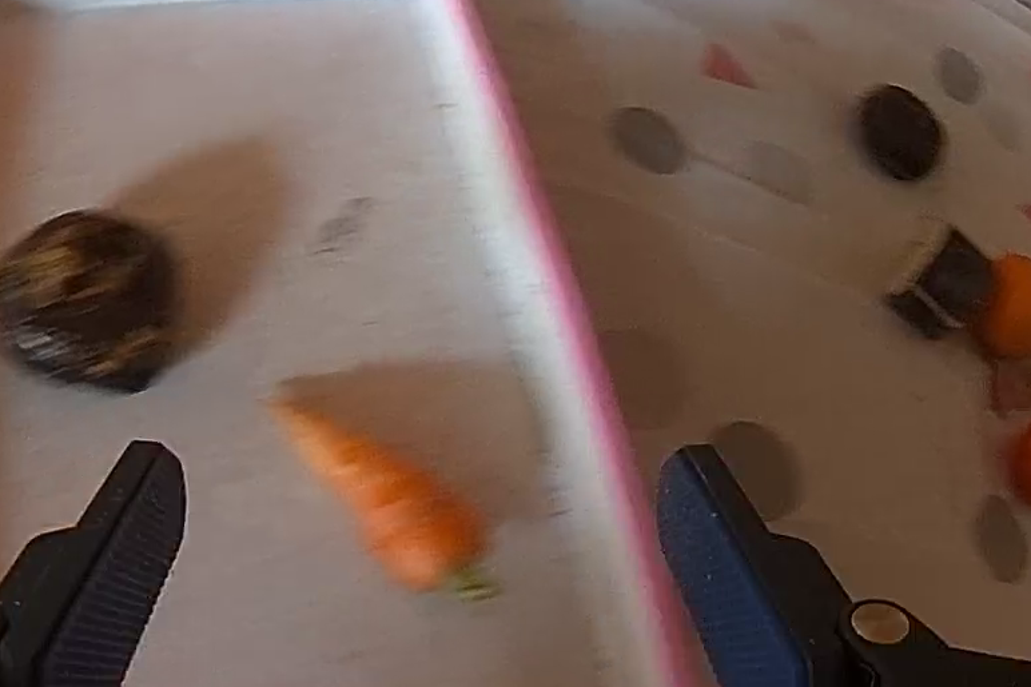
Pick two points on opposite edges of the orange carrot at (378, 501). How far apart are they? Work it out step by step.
Actual size ≈ 1.9 cm
Edge pixels: (357, 528), (413, 460)
Apparent size = √((413 − 357)² + (528 − 460)²) = 88 px
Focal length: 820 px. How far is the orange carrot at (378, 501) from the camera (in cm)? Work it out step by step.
Depth = focal length × actual size ÷ apparent size = 820 × 1.9 ÷ 88 = 17.7 cm
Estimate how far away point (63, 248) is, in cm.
17.8
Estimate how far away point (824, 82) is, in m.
0.33
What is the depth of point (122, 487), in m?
0.10
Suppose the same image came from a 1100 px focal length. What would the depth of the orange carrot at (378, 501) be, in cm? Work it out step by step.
Depth = focal length × actual size ÷ apparent size = 1100 × 1.9 ÷ 88 = 23.8 cm
